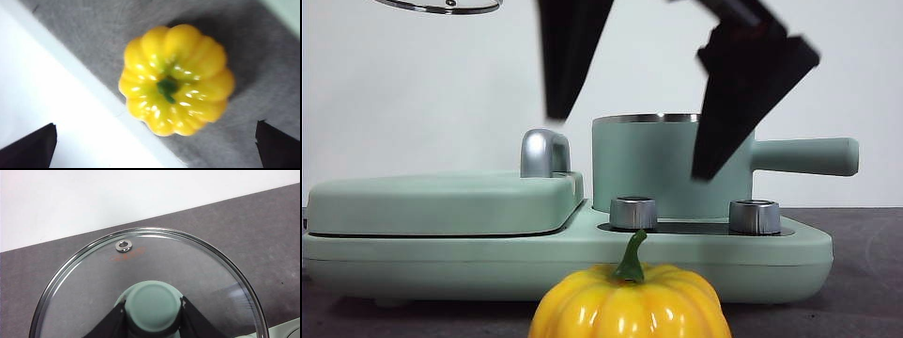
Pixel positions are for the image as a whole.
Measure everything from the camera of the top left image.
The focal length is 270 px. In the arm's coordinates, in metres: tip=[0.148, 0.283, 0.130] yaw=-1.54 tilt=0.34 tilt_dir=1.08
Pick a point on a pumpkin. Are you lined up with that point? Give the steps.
Pumpkin: at (177, 80)
Where the gripper would land: (182, 94)
Error right in the picture ≈ -0.004 m
Error up in the picture ≈ 0.009 m
Picture right, in the arm's axes = (cos(yaw), sin(yaw)) = (cos(-1.54), sin(-1.54)) = (0.031, -1.000)
Picture up, in the arm's axes = (-sin(yaw), cos(yaw)) = (1.000, 0.031)
Move = error right × picture right + error up × picture up = -0.004 × (0.031, -1.000) + 0.009 × (1.000, 0.031) = (0.009, 0.004) m
Target = tip + move = (0.148, 0.283) + (0.009, 0.004) = (0.157, 0.287) m
Length of the move = √(0.009² + 0.004²) = 0.010 m
Lined up (within 0.02 m)? 0.010 < 0.02, so yes
